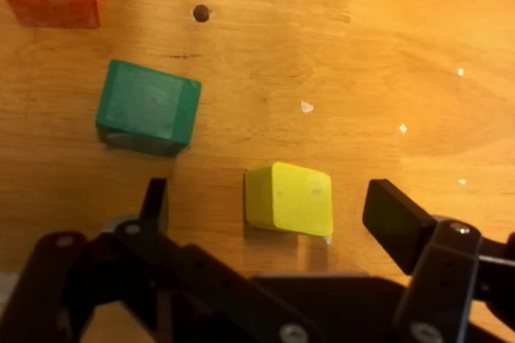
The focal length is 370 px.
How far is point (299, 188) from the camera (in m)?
0.165
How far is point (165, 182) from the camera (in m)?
0.147
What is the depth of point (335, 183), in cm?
20.6
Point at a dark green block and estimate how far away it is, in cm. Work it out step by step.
Position in the image: (145, 118)
Edge pixels: (100, 99), (194, 122)
Span in the image = sqrt((194 - 100)^2 + (122 - 99)^2) = 97 px
Real span: about 3.8 cm
Distance from the camera = focal length * real span / span in the image = 370 * 3.8 / 97 = 14.5 cm
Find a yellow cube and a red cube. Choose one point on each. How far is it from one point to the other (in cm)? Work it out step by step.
Yellow cube: at (288, 189), depth: about 16.4 cm
Red cube: at (49, 4), depth: about 16.0 cm
Difference in the image plane: about 13.2 cm
Depth difference = 16.4 - 16.0 = 0.4 cm
Total distance = sqrt(difference in the image plane^2 + depth difference^2) = sqrt(13.2^2 + 0.4^2) = 13.2 cm
